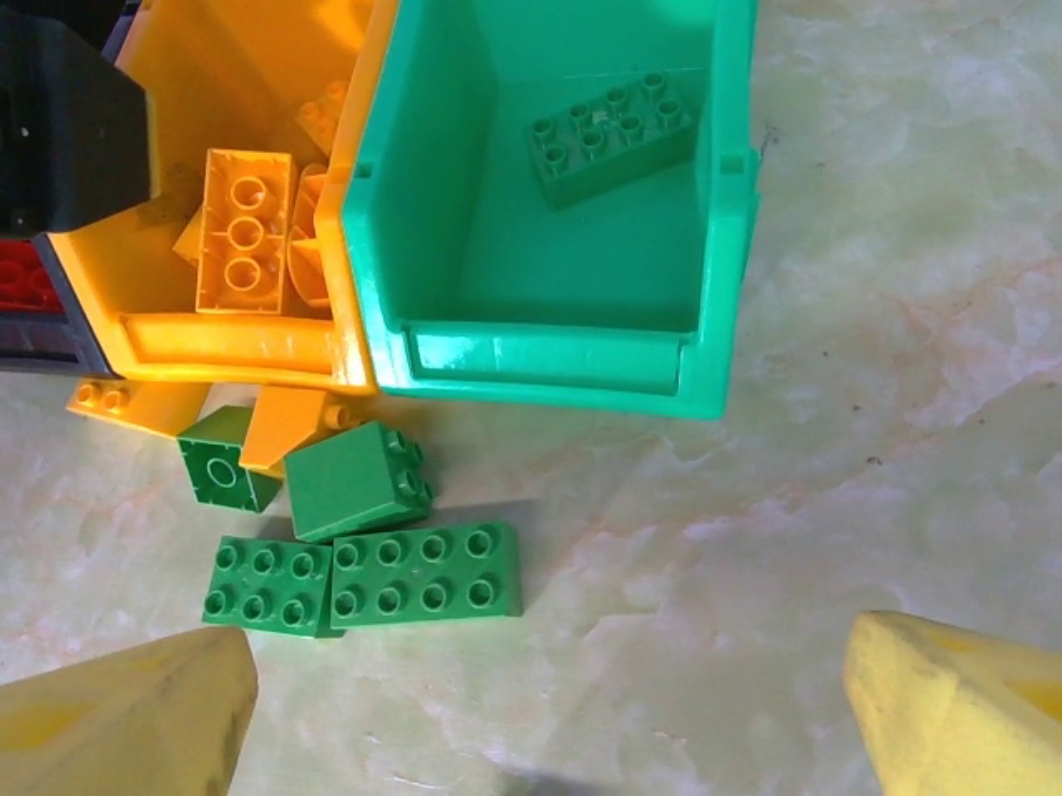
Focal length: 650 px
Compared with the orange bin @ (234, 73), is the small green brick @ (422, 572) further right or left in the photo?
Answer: right
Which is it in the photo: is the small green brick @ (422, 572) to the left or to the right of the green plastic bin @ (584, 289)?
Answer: left
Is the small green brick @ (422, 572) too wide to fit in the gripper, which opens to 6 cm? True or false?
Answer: false
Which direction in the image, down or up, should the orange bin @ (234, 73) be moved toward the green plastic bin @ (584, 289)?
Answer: down
